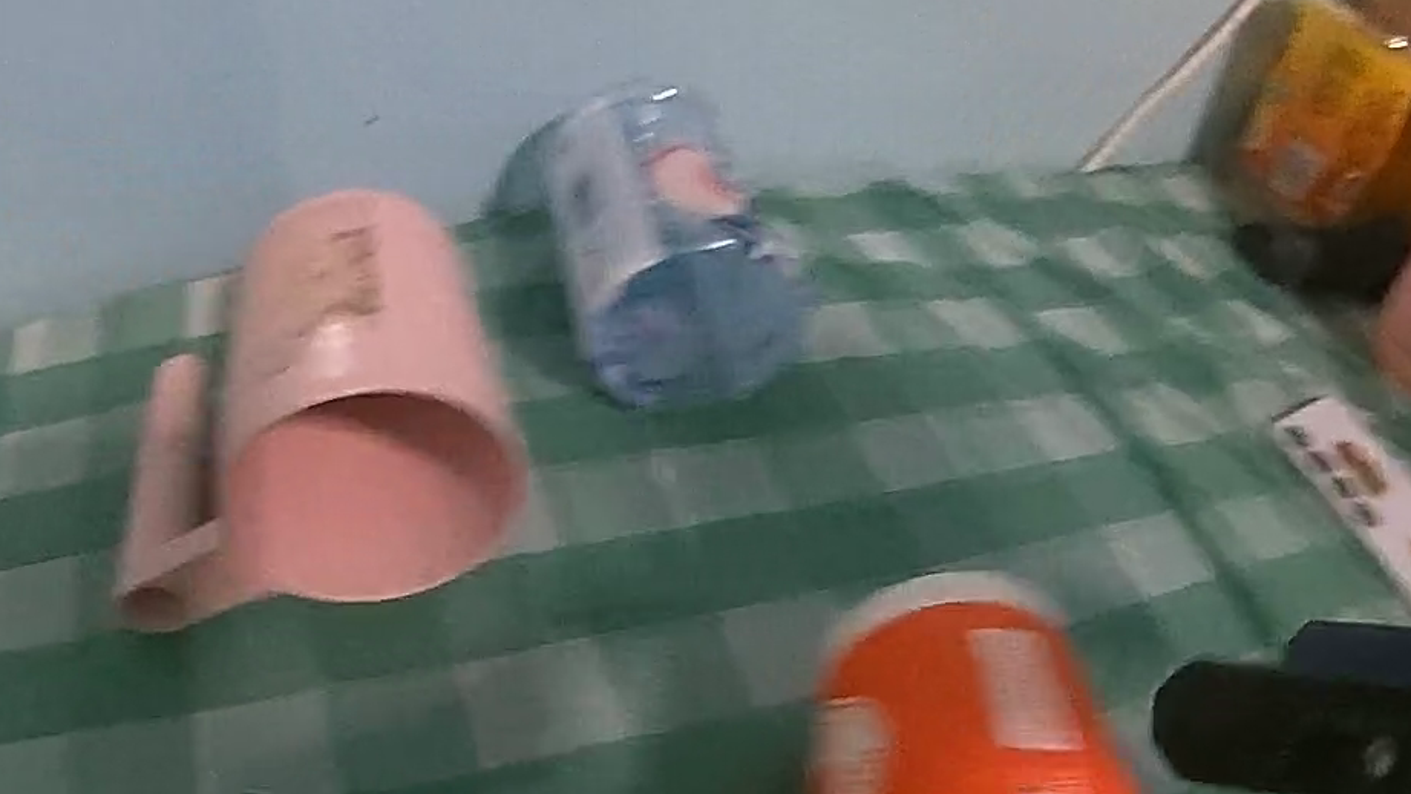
### From the camera's view, the pink mug is on which side of the blue cup: right or left?
Left

### Trimming the picture strip by strip from its top, does the blue cup survive longer than the pink mug?
No

### Which vertical edge of the frame is not the closest one to the pink mug, right or left?
Right

